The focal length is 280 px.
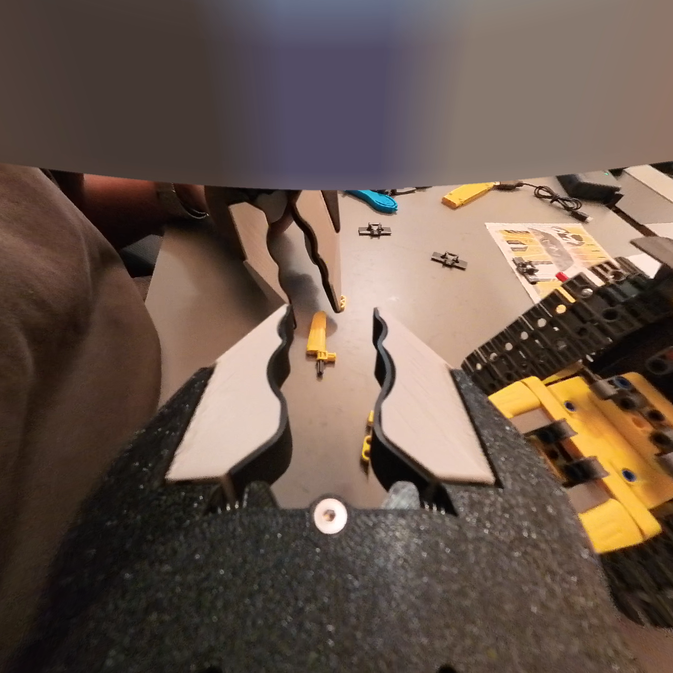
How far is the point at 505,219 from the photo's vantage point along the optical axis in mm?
364

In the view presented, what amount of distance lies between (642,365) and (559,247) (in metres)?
0.260

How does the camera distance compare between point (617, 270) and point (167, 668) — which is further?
point (617, 270)

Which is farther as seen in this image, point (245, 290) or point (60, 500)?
point (245, 290)

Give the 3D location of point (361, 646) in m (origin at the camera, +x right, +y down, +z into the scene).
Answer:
(0.003, 0.042, 0.038)

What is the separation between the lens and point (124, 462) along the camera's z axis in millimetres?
65

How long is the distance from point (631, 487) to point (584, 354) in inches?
2.40

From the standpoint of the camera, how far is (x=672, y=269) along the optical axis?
11.4 centimetres

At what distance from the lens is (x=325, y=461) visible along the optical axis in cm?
18.6

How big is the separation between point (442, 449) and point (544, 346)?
0.135m

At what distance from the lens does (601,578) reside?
0.158ft

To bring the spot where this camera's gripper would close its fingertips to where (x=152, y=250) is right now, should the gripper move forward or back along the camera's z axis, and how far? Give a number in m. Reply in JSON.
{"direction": "forward", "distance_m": 0.259}

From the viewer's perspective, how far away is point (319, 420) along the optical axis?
0.659ft

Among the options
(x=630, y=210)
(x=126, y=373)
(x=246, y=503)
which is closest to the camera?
(x=246, y=503)

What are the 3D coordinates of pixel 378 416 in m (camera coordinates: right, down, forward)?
(0.011, 0.022, 0.077)

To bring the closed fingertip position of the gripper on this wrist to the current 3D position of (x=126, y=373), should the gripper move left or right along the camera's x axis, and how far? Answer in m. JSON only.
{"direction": "left", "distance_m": 0.140}

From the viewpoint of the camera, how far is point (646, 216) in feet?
1.260

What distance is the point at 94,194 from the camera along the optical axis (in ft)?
1.039

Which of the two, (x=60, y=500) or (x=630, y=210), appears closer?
(x=60, y=500)

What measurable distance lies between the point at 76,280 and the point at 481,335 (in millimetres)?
307

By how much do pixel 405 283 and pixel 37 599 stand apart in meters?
0.309

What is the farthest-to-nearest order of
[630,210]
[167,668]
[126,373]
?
1. [630,210]
2. [126,373]
3. [167,668]

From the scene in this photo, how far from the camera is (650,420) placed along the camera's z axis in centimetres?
12.4

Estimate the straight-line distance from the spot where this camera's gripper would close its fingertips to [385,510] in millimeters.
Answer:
110

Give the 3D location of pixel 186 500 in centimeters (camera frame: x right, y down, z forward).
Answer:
(-3.1, 3.4, 5.8)

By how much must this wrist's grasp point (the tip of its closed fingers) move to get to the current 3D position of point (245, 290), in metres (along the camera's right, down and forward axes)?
(-0.087, -0.030, 0.117)

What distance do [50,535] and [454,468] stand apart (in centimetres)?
18.5
